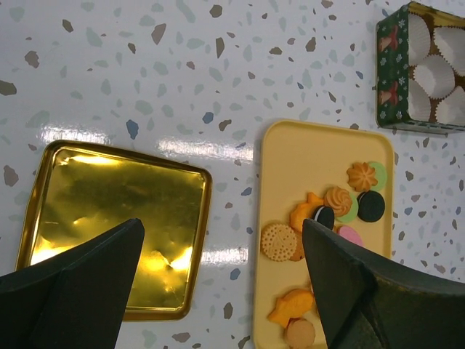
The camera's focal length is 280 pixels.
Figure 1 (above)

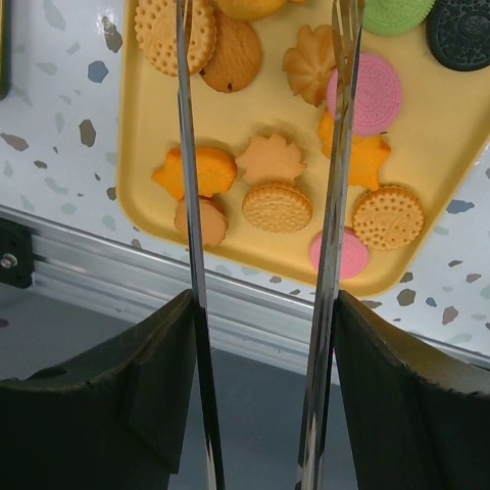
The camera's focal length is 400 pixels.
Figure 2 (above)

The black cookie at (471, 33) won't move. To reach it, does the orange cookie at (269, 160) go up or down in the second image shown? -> up
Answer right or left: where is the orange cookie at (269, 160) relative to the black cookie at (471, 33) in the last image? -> left
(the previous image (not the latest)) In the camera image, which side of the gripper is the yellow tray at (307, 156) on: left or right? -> right
